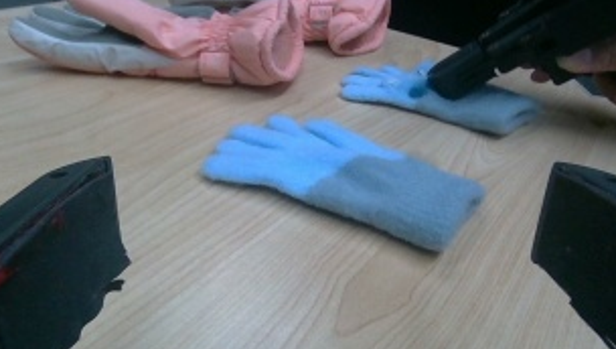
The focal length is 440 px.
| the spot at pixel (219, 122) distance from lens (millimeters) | 274 |
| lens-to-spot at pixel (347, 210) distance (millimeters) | 202 |
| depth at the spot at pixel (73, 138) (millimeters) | 242 |
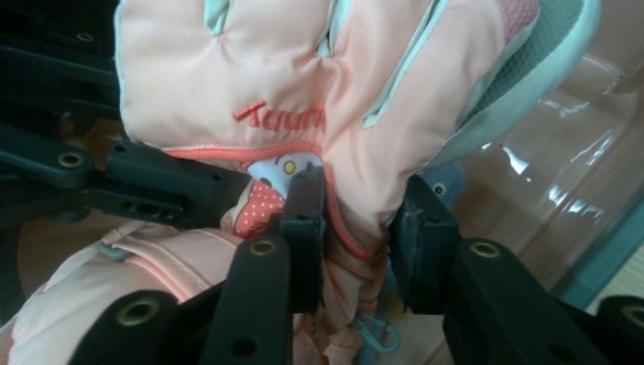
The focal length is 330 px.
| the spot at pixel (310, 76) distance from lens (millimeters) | 84 |
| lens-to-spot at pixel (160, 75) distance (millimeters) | 87 |
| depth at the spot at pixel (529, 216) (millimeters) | 149 |
